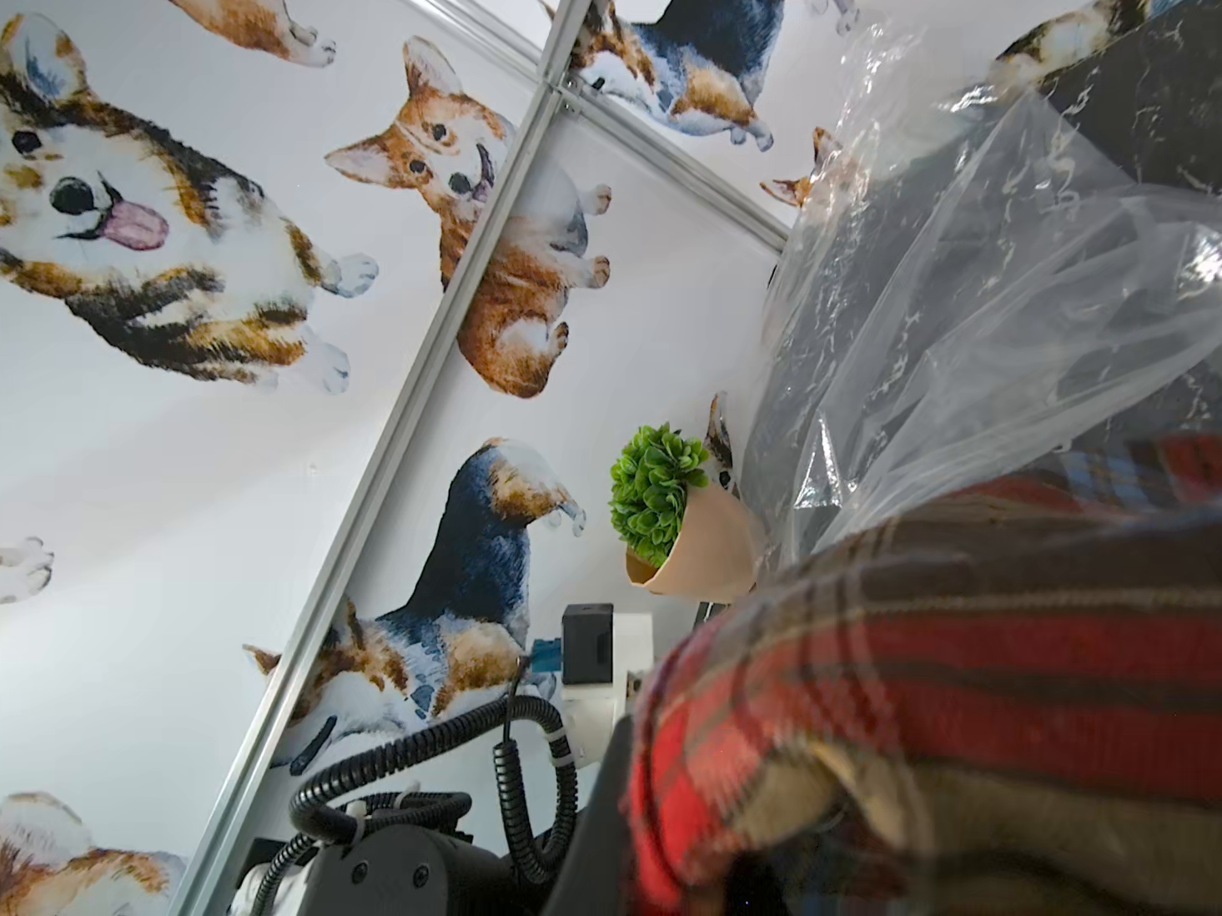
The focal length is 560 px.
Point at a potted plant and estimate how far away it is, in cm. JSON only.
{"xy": [681, 525], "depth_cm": 58.0}
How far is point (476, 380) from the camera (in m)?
0.701
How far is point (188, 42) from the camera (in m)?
0.603
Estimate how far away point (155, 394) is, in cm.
56.4
